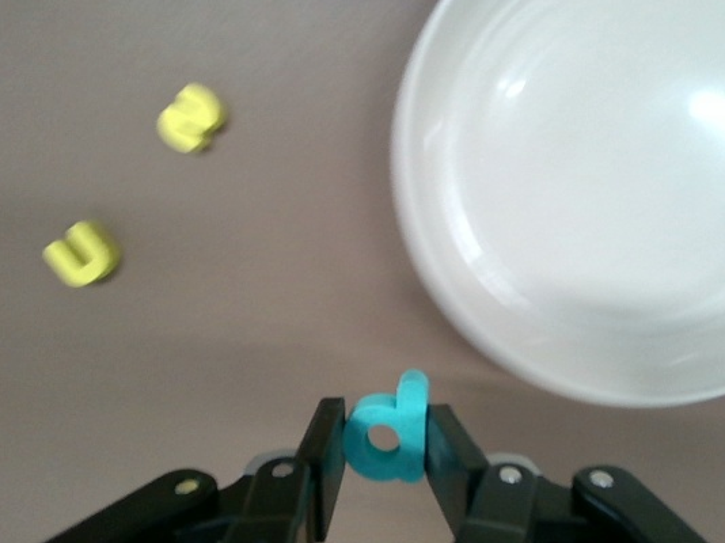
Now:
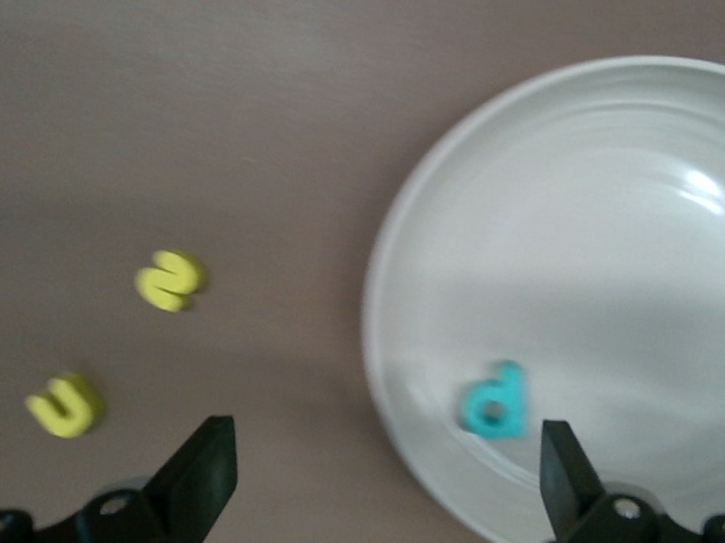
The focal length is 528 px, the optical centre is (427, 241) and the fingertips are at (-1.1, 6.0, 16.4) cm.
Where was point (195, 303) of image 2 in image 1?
[216, 143]
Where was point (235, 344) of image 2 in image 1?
[257, 187]
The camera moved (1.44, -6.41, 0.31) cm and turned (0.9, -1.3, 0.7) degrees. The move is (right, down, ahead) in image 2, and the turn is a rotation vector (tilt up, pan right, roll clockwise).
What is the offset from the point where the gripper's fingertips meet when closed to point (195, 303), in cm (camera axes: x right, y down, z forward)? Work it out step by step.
Same point in image 1: (216, 143)
Lens distortion: small
Corrected for the turn = (216, 143) rotated by (-0.9, 1.3, -0.7) degrees = (229, 155)
Parallax in y = 155 - 303 = -148 px
Pixels from centre = 155 - 241 = -86 px
Depth = (focal length · move down - pixels from centre · move ahead) / parallax = (528 · (-6.41) - (-86) · 0.31) / (-148) = (-3384.48 - (-26.66)) / (-148) = -3357.82 / (-148) = 22.7 cm
Right of the camera = (x - centre x) · depth / focal length = (195 - 427) · 22.7 / 528 = -10.0 cm
Down from the camera = (y - centre y) · depth / focal length = (303 - 241) · 22.7 / 528 = 2.7 cm
Offset = (right, down, depth) - fingertips = (-10.0, 2.7, 22.7) - (-1.1, 6.0, 16.4) = (-8.9, -3.3, 6.3) cm
Would closing now pinch that exact spot? no
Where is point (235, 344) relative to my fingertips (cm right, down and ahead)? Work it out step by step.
Same point in image 1: (257, 187)
Lens distortion: small
Corrected for the turn = (257, 187) rotated by (-0.9, 1.3, -0.7) degrees = (270, 198)
Parallax in y = 198 - 344 = -146 px
Pixels from centre = 198 - 241 = -43 px
Depth = (focal length · move down - pixels from centre · move ahead) / parallax = (528 · (-6.41) - (-43) · 0.31) / (-146) = (-3384.48 - (-13.33)) / (-146) = -3371.15 / (-146) = 23.1 cm
Right of the camera = (x - centre x) · depth / focal length = (235 - 427) · 23.1 / 528 = -8.4 cm
Down from the camera = (y - centre y) · depth / focal length = (344 - 241) · 23.1 / 528 = 4.5 cm
Offset = (right, down, depth) - fingertips = (-8.4, 4.5, 23.1) - (-1.1, 6.0, 16.4) = (-7.3, -1.5, 6.7) cm
Would closing now pinch that exact spot? no
